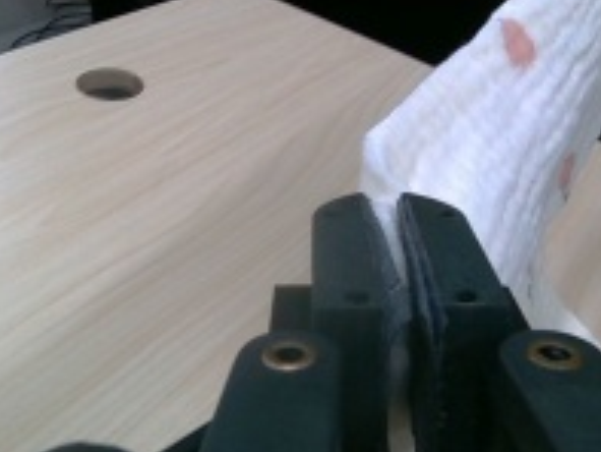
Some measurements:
the cloth at (529, 117) z distance from camera (centimetres): 17.1
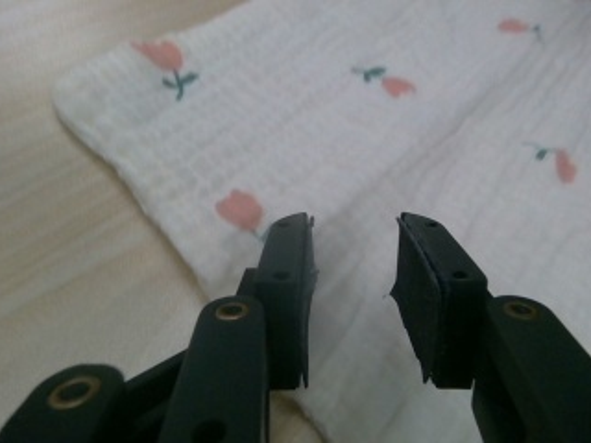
the cloth at (442, 120) z distance from camera (centimetres): 17.1
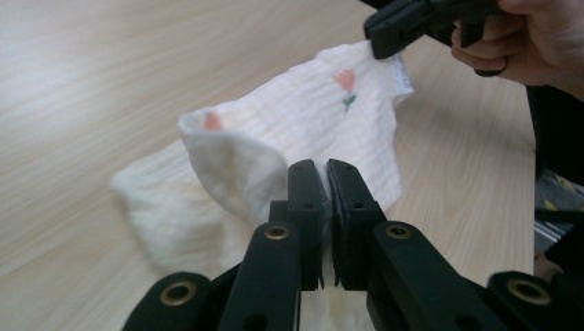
the spot at (40, 15) z distance from camera (centimetres): 27.7
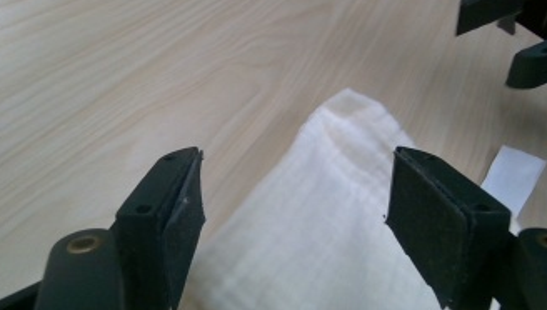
the spot at (44, 34) z distance from camera (centimetres): 19.5
